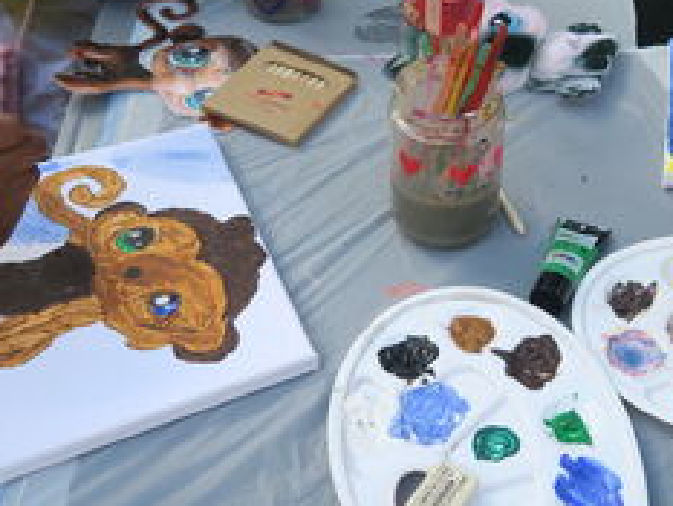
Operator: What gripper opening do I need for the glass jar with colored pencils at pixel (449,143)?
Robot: 7.4cm
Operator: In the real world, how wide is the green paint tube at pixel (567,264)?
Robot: 2.9cm
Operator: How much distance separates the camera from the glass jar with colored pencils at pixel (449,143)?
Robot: 77.9cm
